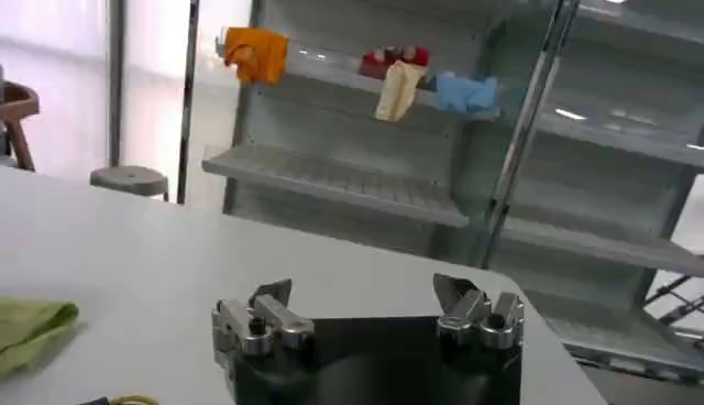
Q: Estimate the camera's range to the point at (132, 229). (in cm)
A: Somewhere near 54 centimetres.
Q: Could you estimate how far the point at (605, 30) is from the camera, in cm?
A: Close to 122 centimetres.
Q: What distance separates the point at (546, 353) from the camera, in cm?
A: Maybe 48 centimetres.
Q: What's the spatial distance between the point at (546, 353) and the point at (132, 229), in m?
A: Best guess: 0.61 metres.
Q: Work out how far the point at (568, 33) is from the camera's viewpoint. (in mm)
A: Estimated at 951 millimetres.
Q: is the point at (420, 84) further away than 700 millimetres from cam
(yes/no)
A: Yes
